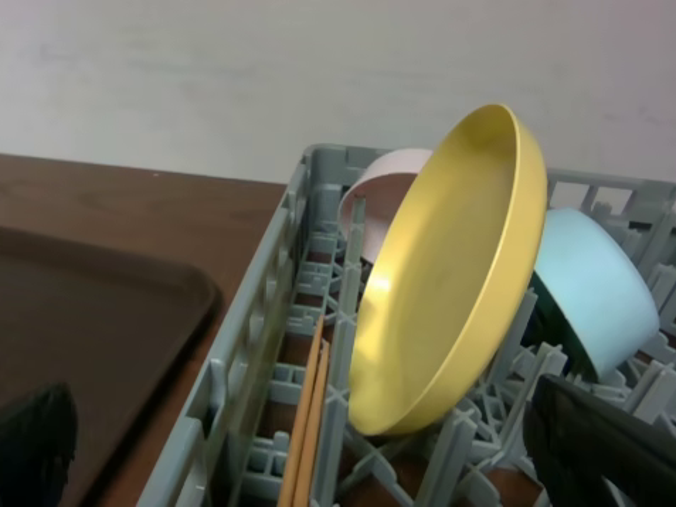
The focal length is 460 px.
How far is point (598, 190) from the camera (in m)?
0.453
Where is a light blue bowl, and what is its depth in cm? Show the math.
Pixel: (586, 271)
Edges: (551, 211), (634, 353)
Size in the image = sqrt((634 - 551)**2 + (353 - 211)**2) = 164 px
Physical size ~ 9.7 cm
Depth = focal length * physical size / size in the image = 460 * 9.7 / 164 = 27.2 cm
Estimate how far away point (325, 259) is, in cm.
45.7
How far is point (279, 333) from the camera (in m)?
0.329
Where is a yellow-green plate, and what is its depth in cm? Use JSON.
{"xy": [447, 285], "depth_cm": 26.9}
